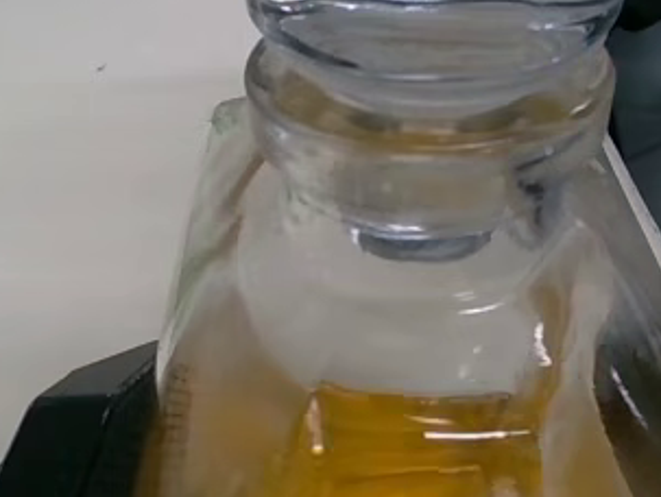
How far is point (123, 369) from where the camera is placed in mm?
81

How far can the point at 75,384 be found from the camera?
0.256ft

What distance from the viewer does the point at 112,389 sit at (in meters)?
0.077

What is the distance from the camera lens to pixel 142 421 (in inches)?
2.96
